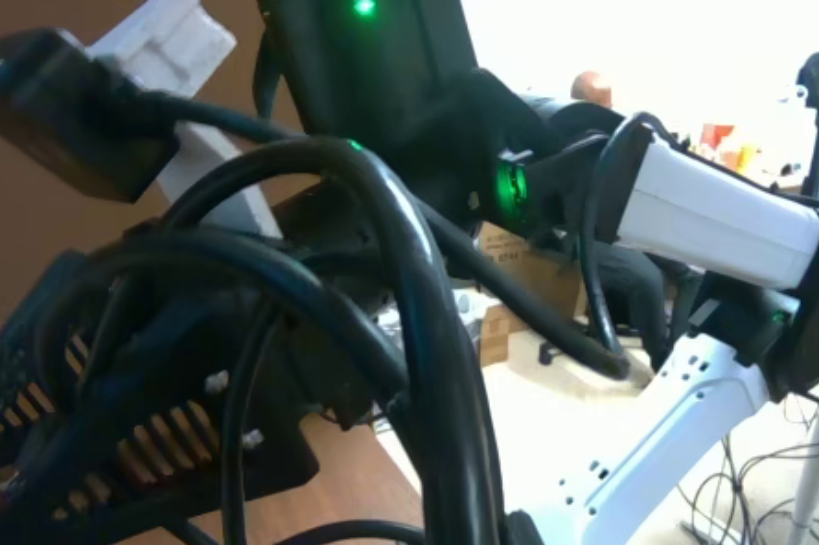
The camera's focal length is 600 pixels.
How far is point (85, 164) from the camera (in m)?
0.157
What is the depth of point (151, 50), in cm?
15.9
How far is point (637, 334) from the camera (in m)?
2.701
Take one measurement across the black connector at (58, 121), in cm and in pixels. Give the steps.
Actual size ≈ 3.2 cm
Endpoints: (31, 157), (104, 64)
Size in the image = √((104 − 31)² + (157 − 64)²) = 118 px
